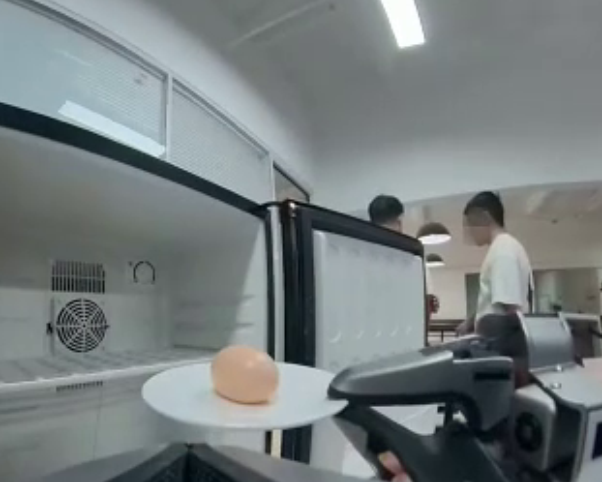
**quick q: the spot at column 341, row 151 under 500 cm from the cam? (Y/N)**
Y

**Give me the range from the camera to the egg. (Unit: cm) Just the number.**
18.5

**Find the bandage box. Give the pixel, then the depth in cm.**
can't see any bandage box

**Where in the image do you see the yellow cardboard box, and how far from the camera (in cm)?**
no yellow cardboard box in this image

